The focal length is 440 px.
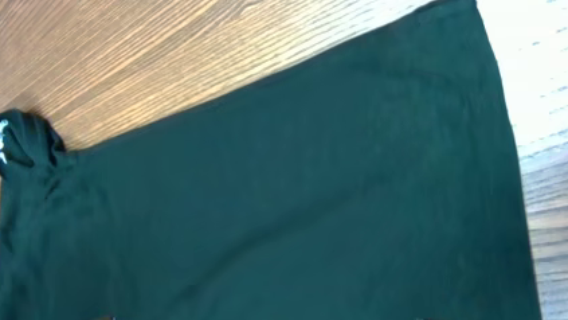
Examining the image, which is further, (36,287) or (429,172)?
(36,287)

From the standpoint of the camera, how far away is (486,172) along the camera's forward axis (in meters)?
0.275

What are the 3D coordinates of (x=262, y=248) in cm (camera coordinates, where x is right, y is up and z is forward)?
(-1.8, -7.2, 35.4)

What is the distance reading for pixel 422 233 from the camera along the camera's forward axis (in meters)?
0.295

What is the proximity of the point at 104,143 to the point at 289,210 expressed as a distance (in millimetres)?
215

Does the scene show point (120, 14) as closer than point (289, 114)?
No

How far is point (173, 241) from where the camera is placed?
0.398 metres

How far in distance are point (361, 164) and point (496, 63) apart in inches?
4.10

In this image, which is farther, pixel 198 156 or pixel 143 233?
pixel 143 233

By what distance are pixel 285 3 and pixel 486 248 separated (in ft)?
0.726

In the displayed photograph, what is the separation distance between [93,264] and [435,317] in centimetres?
34.6

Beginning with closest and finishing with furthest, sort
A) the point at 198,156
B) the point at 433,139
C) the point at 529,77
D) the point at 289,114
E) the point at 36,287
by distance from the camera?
1. the point at 529,77
2. the point at 433,139
3. the point at 289,114
4. the point at 198,156
5. the point at 36,287

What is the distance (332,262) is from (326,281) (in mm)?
16

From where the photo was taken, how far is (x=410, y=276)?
0.984ft

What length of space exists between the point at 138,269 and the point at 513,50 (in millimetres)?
364

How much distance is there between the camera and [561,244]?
0.847ft

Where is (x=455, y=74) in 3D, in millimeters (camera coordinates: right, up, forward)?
(108, 53, 281)

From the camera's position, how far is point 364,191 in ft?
1.023

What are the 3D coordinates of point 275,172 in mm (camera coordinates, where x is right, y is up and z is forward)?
(-7, -10, 344)

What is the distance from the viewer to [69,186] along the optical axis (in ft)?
1.518

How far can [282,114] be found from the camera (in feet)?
1.113

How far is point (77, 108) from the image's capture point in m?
0.448

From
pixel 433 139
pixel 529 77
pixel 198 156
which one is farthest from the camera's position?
pixel 198 156
